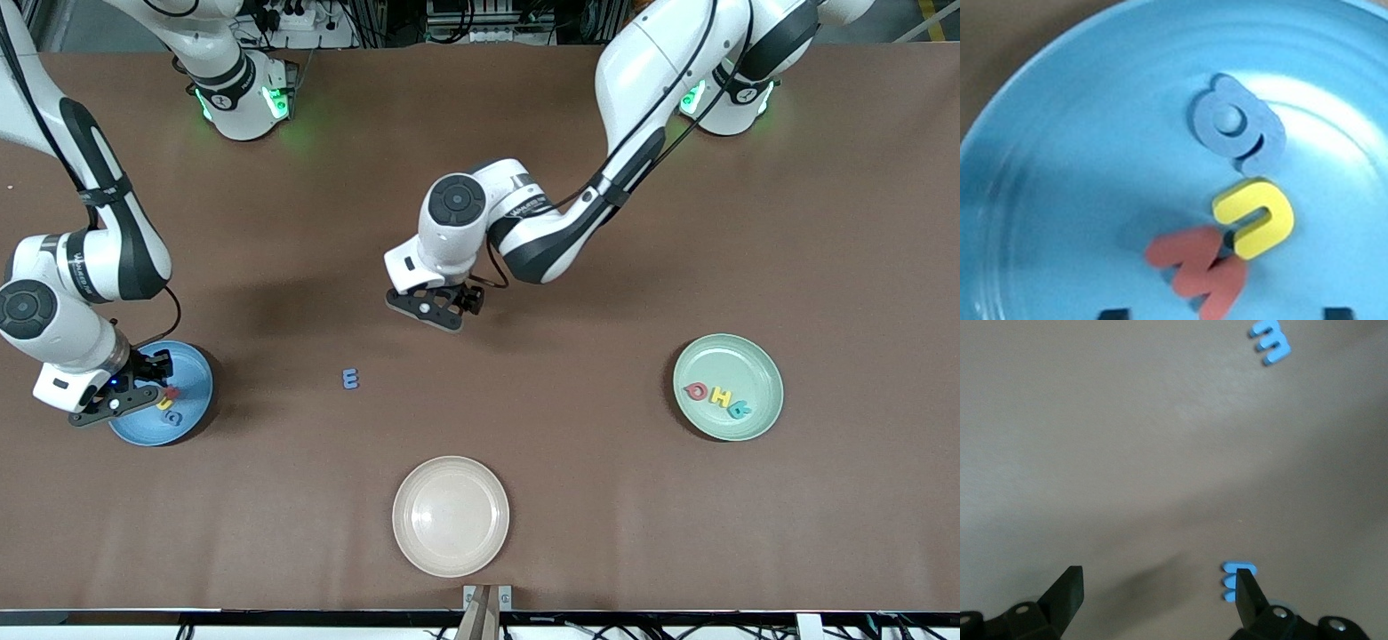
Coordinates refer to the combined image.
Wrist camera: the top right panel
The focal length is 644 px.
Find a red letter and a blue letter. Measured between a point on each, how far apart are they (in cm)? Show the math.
Red letter: pixel (1197, 271), depth ≈ 21.5 cm
Blue letter: pixel (1237, 123), depth ≈ 21.5 cm
Offset in the image plane ≈ 5.1 cm
Depth offset = 21.5 − 21.5 = 0.0 cm
Straight-line distance = √(offset in the image plane² + depth offset²) = √(5.1² + 0.0²) = 5.1 cm
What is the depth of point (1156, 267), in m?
0.217
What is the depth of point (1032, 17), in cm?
20.8
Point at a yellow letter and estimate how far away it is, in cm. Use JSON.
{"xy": [1279, 218], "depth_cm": 21.5}
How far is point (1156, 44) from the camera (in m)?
0.201
